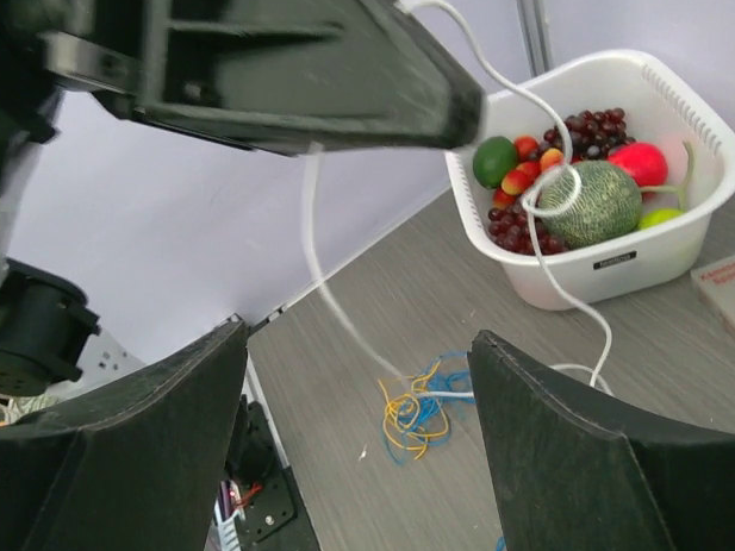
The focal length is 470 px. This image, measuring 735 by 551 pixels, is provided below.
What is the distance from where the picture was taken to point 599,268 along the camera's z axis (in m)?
0.518

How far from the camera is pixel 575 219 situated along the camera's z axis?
22.08 inches

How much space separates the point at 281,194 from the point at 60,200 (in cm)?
32.0

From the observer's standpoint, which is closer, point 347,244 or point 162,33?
point 162,33

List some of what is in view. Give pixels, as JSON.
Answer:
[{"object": "white cable", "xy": [309, 246]}]

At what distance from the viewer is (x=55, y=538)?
62 mm

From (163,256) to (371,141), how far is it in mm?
734

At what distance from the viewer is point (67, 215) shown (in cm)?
66.1

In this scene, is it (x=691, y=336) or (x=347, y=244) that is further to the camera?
(x=347, y=244)

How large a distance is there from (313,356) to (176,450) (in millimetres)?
659

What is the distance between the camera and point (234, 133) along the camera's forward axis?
0.135 meters

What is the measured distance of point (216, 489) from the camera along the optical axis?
121 millimetres

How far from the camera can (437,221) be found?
804 mm

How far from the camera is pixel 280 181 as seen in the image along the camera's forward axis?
0.772 metres

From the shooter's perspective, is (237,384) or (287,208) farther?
(287,208)

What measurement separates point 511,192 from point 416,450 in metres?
0.385

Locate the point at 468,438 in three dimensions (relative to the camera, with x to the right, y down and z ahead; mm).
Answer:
(123, 197, 562)

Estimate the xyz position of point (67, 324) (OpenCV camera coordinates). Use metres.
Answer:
(-0.261, 0.042, 0.400)
